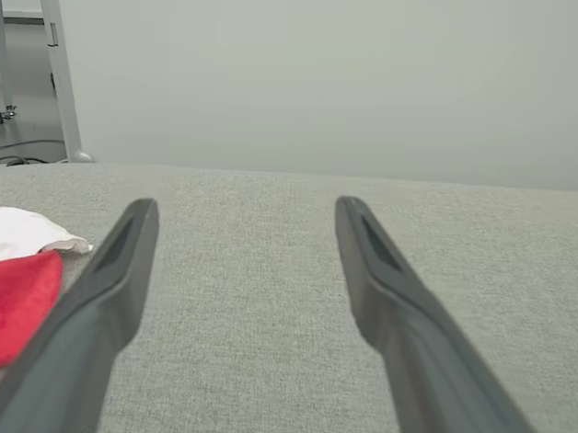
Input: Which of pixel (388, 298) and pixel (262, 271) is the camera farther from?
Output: pixel (262, 271)
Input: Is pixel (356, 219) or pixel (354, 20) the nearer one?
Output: pixel (356, 219)
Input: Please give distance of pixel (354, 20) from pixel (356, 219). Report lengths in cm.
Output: 56.1 cm
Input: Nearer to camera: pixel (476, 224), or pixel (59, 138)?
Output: pixel (476, 224)
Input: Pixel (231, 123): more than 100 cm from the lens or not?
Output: no
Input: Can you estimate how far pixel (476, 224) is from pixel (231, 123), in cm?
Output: 39.6 cm
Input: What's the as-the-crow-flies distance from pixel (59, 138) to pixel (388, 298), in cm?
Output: 146.5 cm
